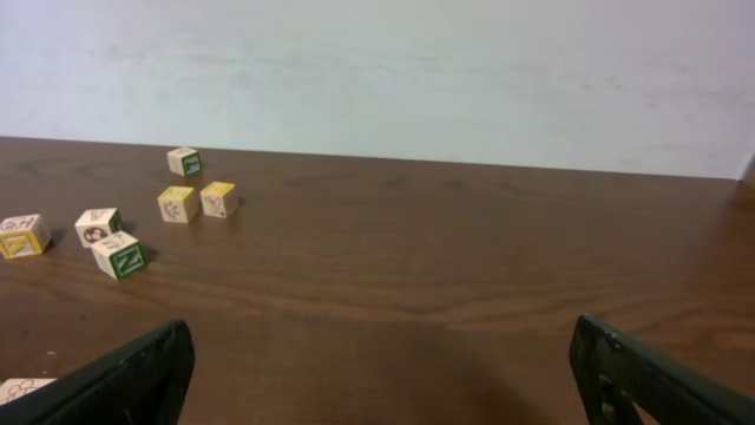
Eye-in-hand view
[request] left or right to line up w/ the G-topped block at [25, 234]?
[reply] left
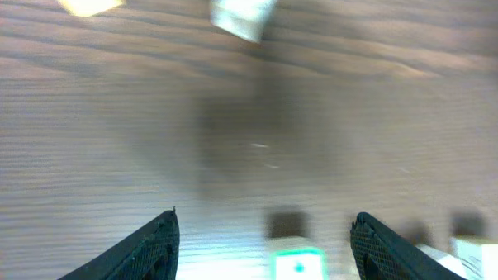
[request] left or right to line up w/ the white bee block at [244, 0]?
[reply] left
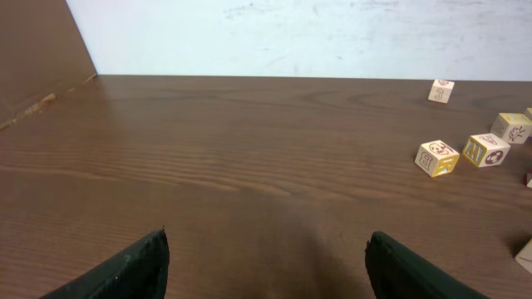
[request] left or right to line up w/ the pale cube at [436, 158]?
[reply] right
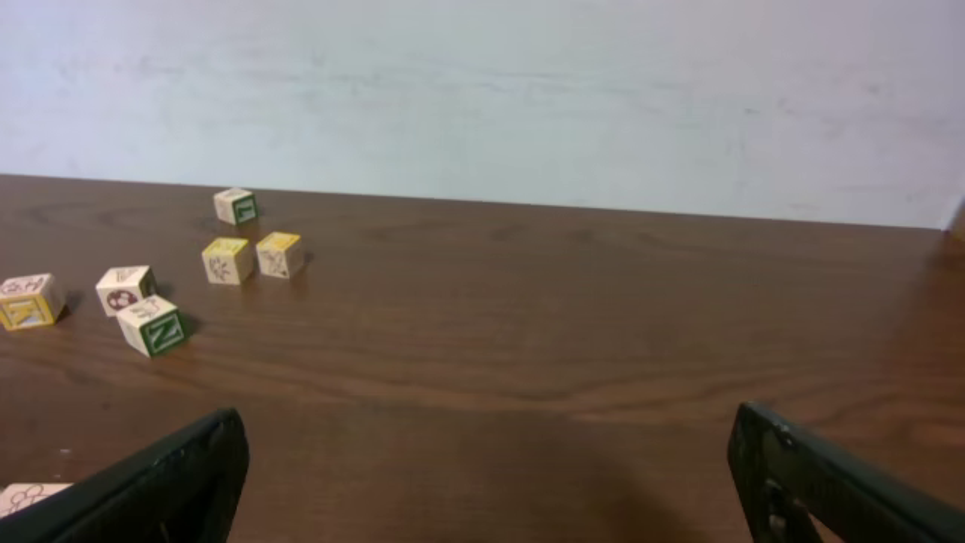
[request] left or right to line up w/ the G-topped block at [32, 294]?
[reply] left
